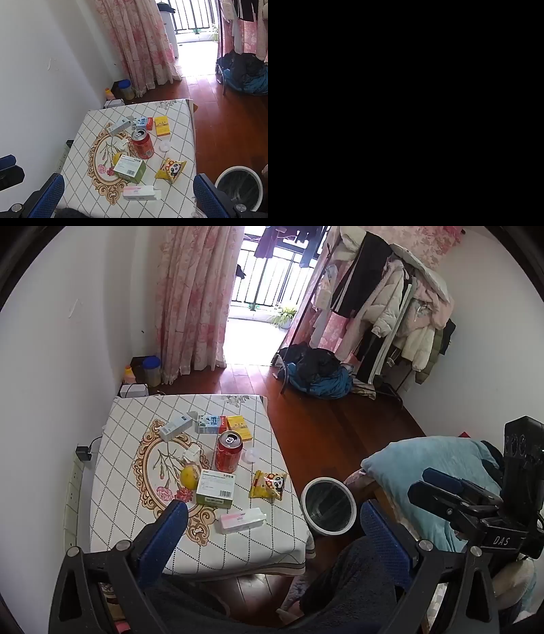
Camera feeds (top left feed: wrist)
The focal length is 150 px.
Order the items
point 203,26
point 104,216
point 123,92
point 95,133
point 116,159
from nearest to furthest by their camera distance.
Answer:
point 104,216
point 116,159
point 95,133
point 123,92
point 203,26

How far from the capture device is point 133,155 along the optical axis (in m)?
0.579

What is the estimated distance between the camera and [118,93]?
167.2cm

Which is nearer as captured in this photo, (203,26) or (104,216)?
(104,216)

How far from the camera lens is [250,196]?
1.609 feet

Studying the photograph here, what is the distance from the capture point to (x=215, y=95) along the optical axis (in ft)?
4.353

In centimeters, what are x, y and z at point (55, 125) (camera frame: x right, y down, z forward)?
(-50.1, 9.5, 88.4)

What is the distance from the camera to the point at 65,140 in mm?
955

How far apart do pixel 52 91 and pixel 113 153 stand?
0.611 meters

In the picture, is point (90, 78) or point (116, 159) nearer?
point (116, 159)

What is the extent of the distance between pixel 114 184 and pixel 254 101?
139.5 centimetres

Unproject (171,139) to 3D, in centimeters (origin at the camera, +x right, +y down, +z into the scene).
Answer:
(14.7, 11.8, 58.6)

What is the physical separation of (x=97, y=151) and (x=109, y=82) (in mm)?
1222

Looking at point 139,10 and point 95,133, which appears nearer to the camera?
point 95,133

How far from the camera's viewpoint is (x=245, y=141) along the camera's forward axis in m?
0.886

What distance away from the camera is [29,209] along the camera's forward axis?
5.7 cm

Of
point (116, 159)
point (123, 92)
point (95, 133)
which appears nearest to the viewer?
point (116, 159)

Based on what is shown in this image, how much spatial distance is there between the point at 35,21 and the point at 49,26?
14.3 cm

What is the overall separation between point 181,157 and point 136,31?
1.161 meters

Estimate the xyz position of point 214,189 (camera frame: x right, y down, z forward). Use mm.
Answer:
(51, 49, 77)

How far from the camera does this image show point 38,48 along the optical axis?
2.613 feet

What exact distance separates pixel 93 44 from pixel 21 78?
0.988 m

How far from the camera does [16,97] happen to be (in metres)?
0.629
